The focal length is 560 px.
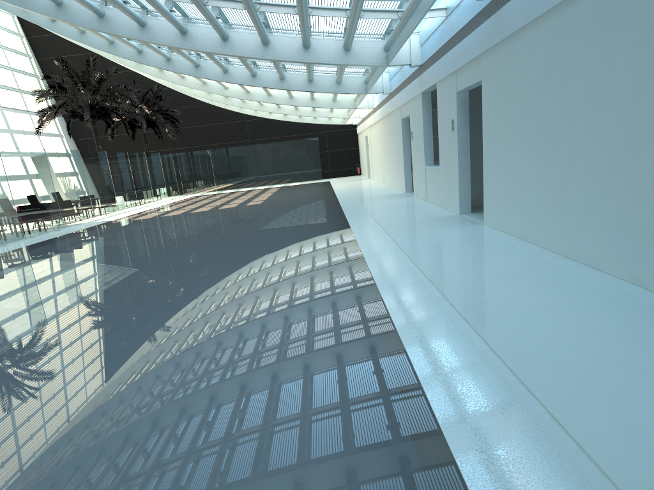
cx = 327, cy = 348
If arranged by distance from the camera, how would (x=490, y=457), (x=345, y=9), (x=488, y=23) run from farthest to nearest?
(x=345, y=9)
(x=488, y=23)
(x=490, y=457)

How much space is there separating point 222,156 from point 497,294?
3421 centimetres

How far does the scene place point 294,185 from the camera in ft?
113

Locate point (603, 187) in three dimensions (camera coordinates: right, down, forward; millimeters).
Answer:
(2651, -1549, 5345)

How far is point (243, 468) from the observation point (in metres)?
2.75

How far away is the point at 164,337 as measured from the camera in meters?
5.13

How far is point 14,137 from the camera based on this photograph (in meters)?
29.7

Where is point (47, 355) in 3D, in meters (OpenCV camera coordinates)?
(-2.49, 0.06, 4.97)

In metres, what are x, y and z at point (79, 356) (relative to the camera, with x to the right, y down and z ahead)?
(-2.14, 0.07, 4.83)

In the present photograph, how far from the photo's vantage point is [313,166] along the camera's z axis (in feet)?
119

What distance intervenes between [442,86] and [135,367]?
9795 mm

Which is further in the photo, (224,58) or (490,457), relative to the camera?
(224,58)

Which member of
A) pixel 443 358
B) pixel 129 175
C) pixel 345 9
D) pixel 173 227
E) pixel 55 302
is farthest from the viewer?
pixel 129 175

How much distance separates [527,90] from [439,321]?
4.13m

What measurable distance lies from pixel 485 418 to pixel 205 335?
2.90 meters

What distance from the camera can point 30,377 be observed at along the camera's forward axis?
444 centimetres

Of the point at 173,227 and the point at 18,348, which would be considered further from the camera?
the point at 173,227

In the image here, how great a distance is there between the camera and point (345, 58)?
1322 cm

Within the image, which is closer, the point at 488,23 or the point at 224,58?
the point at 488,23

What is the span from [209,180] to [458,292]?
3413 cm

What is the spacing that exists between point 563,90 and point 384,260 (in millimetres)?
2828

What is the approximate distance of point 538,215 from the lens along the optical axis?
7037 millimetres

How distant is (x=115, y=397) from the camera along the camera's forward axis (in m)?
3.83
